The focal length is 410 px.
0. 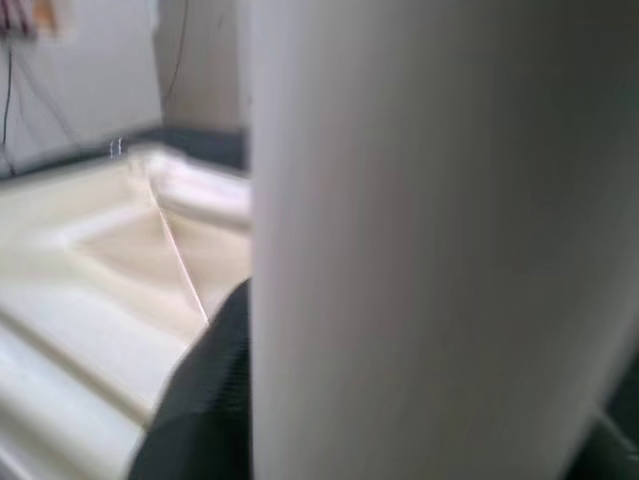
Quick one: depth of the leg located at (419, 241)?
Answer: Approximately 50mm
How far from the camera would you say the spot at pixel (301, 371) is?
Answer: Approximately 61mm
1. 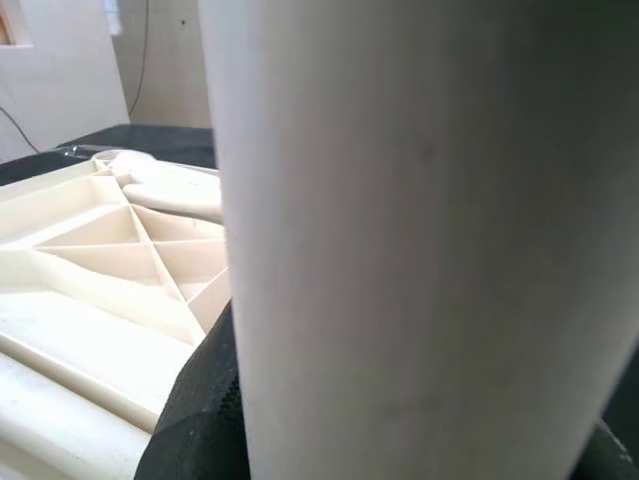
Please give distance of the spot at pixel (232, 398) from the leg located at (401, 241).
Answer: Approximately 38mm
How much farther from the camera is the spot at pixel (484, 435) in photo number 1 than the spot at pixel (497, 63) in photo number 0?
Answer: 20mm
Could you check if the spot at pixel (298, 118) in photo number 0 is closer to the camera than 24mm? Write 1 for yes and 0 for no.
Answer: 0
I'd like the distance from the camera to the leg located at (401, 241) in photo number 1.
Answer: Approximately 48mm
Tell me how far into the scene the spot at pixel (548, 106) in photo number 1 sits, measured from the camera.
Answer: Approximately 41mm
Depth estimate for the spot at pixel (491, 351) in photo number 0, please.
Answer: Approximately 56mm
